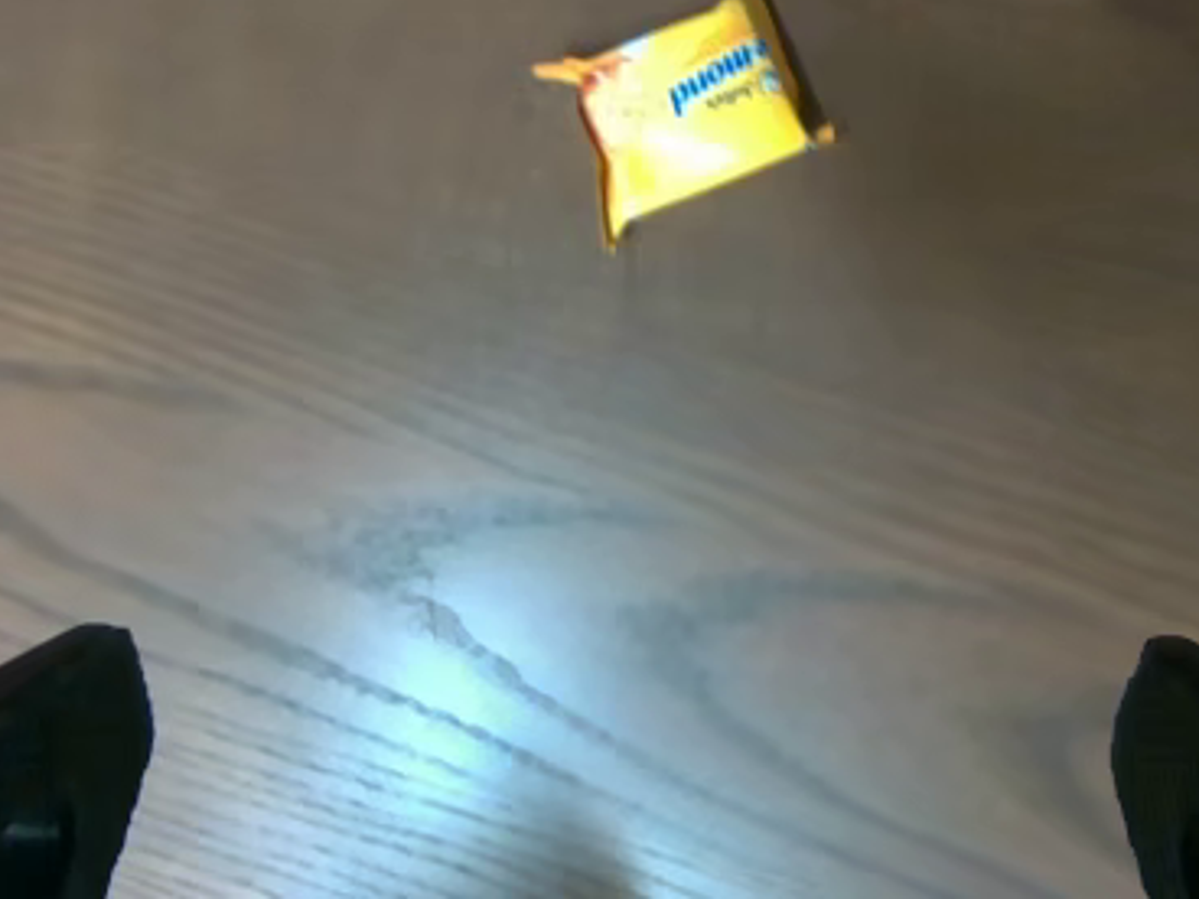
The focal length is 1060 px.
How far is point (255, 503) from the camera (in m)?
0.341
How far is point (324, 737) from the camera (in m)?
0.333
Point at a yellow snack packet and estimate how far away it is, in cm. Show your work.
Location: (692, 96)
Opposite edges: (592, 143), (784, 52)
Size in the image = √((784 − 592)² + (143 − 52)²) = 212 px
True size ≈ 6.2 cm
Depth = focal length × true size / size in the image = 1060 × 6.2 / 212 = 31.0 cm
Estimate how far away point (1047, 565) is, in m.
0.311
